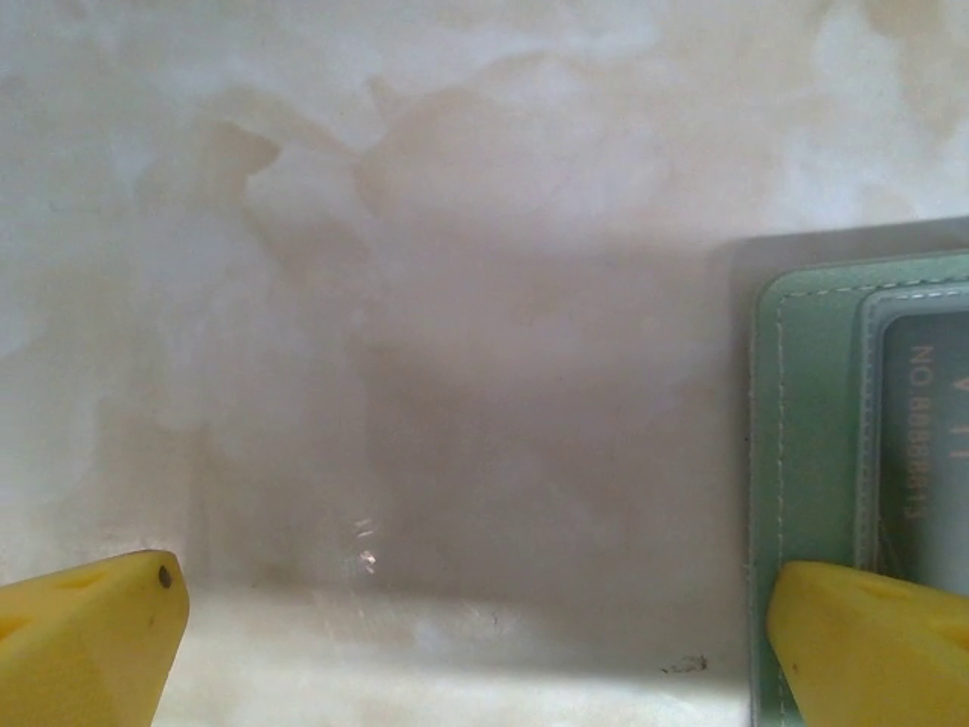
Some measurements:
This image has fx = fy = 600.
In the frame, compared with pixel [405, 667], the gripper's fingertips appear higher.
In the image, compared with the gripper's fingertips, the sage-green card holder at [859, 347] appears higher.
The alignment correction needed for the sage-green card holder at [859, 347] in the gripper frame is 5.3 cm right and 3.9 cm up.
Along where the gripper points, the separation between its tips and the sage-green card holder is 0.6 cm.
